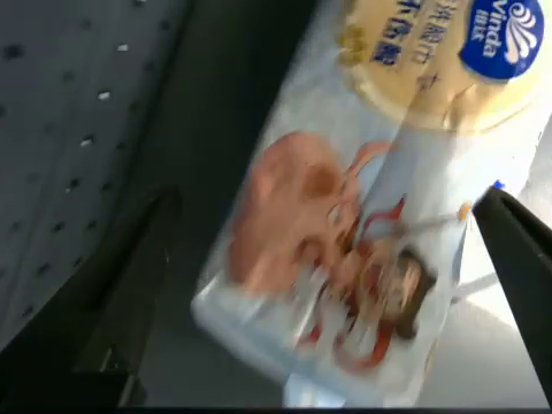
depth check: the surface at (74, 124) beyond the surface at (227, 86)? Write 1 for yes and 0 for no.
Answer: 0
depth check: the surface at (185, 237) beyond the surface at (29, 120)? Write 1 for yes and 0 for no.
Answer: 1
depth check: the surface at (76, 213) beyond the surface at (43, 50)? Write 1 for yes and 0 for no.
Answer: 1
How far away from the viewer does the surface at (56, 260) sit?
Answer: 215 millimeters.
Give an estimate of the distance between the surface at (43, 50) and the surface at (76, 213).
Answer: 86 millimeters.
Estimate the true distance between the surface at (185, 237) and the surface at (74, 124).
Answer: 85 millimeters.
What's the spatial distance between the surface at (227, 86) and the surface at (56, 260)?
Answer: 137 millimeters.
